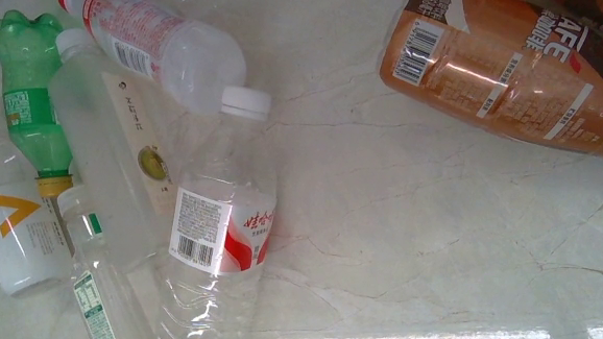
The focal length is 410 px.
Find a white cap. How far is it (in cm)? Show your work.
Position in the image: (241, 101)
Opposite edges: (222, 97), (270, 108)
Size in pixels = √((270 - 222)² + (108 - 97)²) = 49 px
True size ≈ 3.1 cm
Distance = focal length × true size / size in pixels = 410 × 3.1 / 49 = 25.9 cm
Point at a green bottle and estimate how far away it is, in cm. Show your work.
Position in the image: (23, 42)
Opposite edges: (26, 18), (39, 188)
Size in pixels = √((39 - 26)² + (188 - 18)²) = 170 px
True size ≈ 14.8 cm
Distance = focal length × true size / size in pixels = 410 × 14.8 / 170 = 35.7 cm
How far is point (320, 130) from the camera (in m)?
0.282
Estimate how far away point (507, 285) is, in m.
0.238
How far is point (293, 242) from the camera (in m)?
0.303
